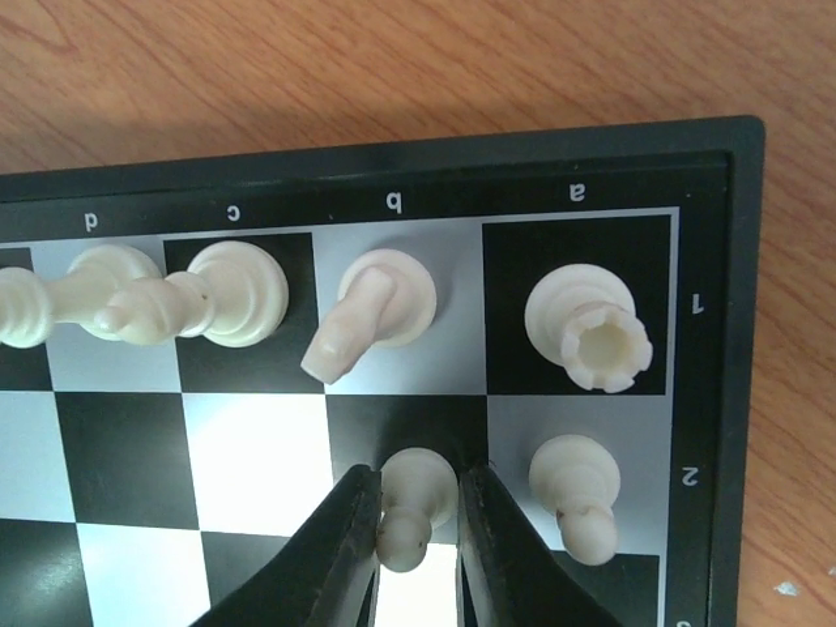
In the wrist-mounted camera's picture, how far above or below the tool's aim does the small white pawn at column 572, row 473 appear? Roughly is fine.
About 1 centimeter up.

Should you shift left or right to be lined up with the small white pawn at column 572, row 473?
That's right.

